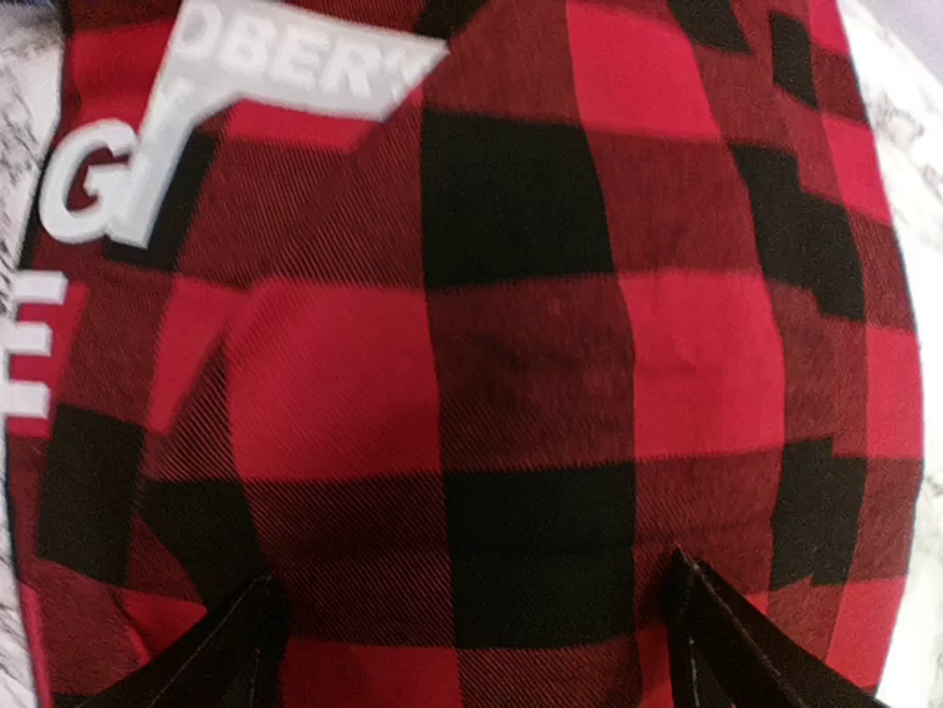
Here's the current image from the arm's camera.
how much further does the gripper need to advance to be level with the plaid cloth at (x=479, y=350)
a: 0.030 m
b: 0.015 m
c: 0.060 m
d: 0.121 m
a: 0.030 m
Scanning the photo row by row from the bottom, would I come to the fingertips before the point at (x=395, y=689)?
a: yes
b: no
b: no
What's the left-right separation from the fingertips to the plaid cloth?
0.003 m right.
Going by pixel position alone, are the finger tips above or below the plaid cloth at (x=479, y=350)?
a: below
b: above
a: below
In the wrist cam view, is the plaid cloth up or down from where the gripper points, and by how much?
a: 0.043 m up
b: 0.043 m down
a: 0.043 m up
